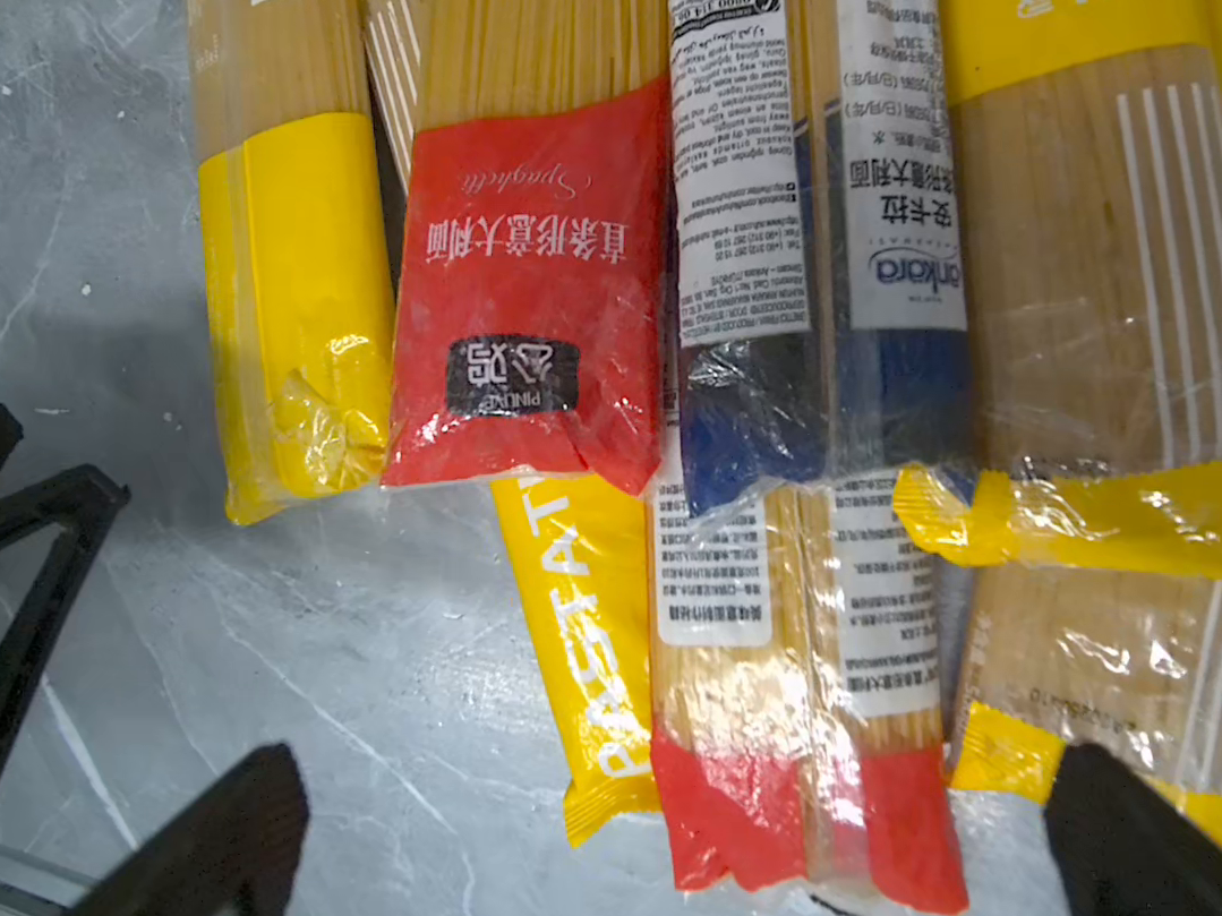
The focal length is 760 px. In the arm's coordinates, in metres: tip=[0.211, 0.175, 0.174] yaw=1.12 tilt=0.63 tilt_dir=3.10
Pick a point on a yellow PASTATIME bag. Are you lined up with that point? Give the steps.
Yellow PASTATIME bag: pixel (572, 524)
Spot straight below the gripper: (788, 586)
Offset right in the picture ~ -0.069 m
Offset up in the picture ~ 0.013 m
Picture right, in the arm's axes = (cos(yaw), sin(yaw)) = (cos(1.12), sin(1.12)) = (0.436, 0.900)
Picture up, in the arm's axes = (-sin(yaw), cos(yaw)) = (-0.900, 0.436)
Move = offset right * picture right + offset up * picture up = -0.069 * (0.436, 0.900) + 0.013 * (-0.900, 0.436) = (-0.042, -0.056) m
New position = tip + move = (0.211, 0.175) + (-0.042, -0.056) = (0.169, 0.119) m
Distance to move = sqrt((-0.042)**2 + (-0.056)**2) = 0.070 m
Lined up (within 0.02 m)? 0.070 >= 0.02, so no
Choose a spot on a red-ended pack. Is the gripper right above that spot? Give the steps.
Red-ended pack: pixel (535, 227)
Spot straight below the gripper: (788, 586)
Offset right in the picture ~ -0.068 m
Offset up in the picture ~ 0.096 m
Picture right, in the arm's axes = (cos(yaw), sin(yaw)) = (cos(1.12), sin(1.12)) = (0.436, 0.900)
Picture up, in the arm's axes = (-sin(yaw), cos(yaw)) = (-0.900, 0.436)
Move = offset right * picture right + offset up * picture up = -0.068 * (0.436, 0.900) + 0.096 * (-0.900, 0.436) = (-0.116, -0.019) m
New position = tip + move = (0.211, 0.175) + (-0.116, -0.019) = (0.095, 0.156) m
Distance to move = sqrt((-0.116)**2 + (-0.019)**2) = 0.118 m
Lined up (within 0.02 m)? 0.118 >= 0.02, so no
